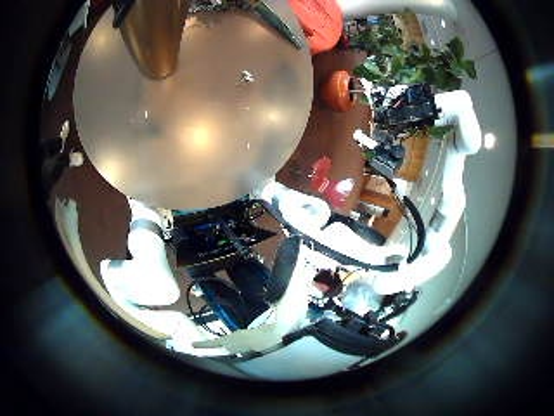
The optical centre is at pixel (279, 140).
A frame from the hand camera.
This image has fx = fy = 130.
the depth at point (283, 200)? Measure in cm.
about 42.3cm
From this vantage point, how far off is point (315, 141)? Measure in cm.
about 217.2cm
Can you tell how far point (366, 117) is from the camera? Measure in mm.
about 4634mm
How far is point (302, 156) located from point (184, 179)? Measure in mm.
about 1775mm
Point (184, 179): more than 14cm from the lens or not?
yes
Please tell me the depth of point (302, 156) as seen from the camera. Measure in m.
about 1.958m
